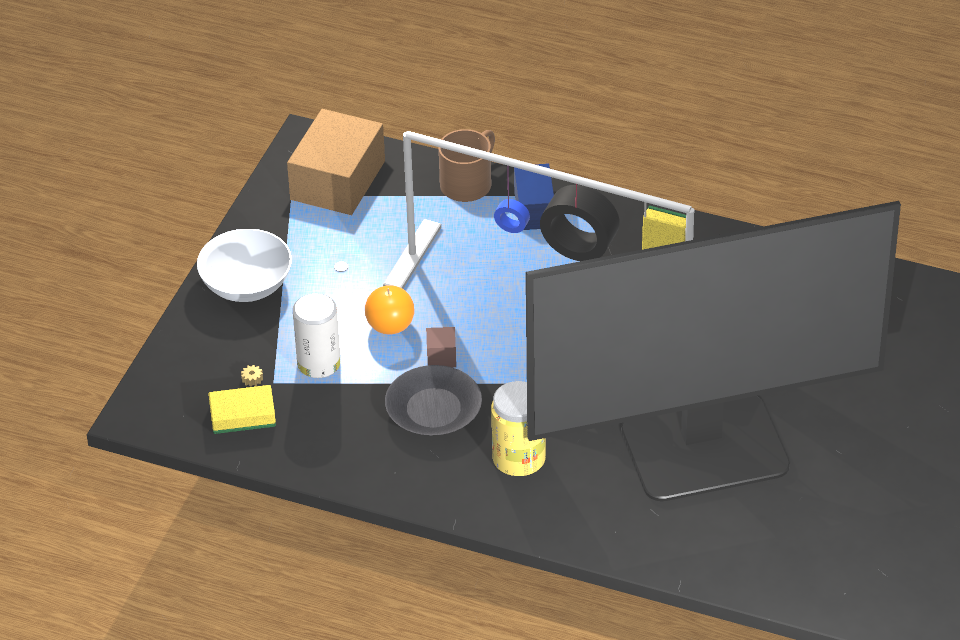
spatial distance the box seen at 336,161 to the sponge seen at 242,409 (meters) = 0.51
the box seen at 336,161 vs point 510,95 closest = box seen at 336,161
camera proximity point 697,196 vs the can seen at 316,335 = can seen at 316,335
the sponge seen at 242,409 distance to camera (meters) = 4.55
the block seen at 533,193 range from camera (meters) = 4.84
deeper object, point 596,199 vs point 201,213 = point 201,213
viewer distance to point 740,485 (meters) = 4.46
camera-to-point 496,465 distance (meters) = 4.49
